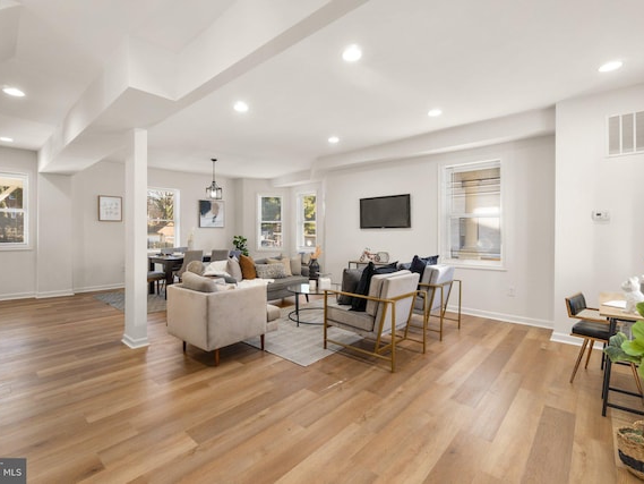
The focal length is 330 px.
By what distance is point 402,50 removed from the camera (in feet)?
8.70

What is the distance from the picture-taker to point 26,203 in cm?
590

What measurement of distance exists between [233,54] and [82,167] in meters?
4.77

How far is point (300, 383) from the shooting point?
8.98 ft

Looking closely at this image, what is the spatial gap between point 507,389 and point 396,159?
393 centimetres

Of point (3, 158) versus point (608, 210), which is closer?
point (608, 210)

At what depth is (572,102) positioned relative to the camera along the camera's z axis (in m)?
3.71

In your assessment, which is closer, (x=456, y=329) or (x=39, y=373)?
(x=39, y=373)

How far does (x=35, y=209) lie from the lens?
5921 mm

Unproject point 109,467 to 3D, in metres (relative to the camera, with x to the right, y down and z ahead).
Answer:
(-1.14, 1.20, 1.73)

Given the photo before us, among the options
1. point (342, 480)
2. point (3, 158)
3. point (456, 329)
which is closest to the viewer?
point (342, 480)

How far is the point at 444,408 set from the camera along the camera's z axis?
2.41 metres

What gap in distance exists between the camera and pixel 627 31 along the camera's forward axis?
2.48m

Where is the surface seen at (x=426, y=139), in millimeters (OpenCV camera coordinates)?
(1544, -1517, 5006)

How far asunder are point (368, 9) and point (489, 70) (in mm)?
1484

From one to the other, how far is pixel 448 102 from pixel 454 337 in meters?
2.70

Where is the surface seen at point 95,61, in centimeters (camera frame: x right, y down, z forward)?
(-194, -154, 278)

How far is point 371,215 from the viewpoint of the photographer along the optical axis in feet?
19.9

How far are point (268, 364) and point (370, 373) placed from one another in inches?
37.3

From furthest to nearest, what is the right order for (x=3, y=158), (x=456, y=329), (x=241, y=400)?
(x=3, y=158) → (x=456, y=329) → (x=241, y=400)

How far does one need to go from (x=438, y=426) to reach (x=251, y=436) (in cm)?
120

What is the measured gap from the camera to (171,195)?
25.0 feet
